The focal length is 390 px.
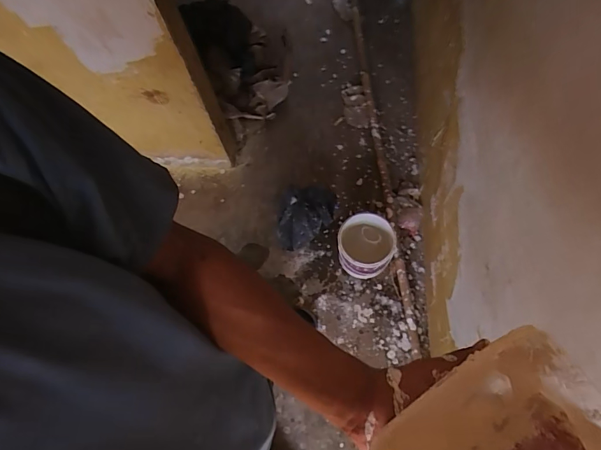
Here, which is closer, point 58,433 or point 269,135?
point 58,433

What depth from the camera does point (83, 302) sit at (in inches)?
8.77

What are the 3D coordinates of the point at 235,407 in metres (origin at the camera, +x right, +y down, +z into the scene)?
(-0.068, 0.192, 0.418)

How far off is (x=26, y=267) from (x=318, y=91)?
1.574 meters

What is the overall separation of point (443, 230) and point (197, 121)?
840 mm

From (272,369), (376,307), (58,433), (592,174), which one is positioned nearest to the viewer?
(58,433)

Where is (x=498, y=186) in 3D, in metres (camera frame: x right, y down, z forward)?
(0.376, -0.074, 0.737)

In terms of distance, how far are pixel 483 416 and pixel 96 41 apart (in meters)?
1.157

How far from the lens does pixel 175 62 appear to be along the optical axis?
1025 millimetres

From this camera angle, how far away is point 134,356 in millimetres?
265

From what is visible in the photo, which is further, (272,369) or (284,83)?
(284,83)

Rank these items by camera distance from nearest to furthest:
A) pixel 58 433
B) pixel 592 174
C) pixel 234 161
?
pixel 58 433 → pixel 592 174 → pixel 234 161

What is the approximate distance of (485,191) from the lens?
0.807 metres

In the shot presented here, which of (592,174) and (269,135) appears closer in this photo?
(592,174)

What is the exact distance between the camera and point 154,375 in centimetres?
29.0

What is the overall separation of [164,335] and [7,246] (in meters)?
0.140

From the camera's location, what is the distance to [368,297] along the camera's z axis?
134.4 centimetres

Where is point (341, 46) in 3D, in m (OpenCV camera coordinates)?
(0.176, -0.773, 1.674)

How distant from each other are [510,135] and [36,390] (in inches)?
28.81

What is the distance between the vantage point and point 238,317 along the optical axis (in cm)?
36.7

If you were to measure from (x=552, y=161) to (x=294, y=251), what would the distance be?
3.095 feet

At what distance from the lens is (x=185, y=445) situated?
1.080ft

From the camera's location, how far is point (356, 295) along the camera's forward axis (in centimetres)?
135.4
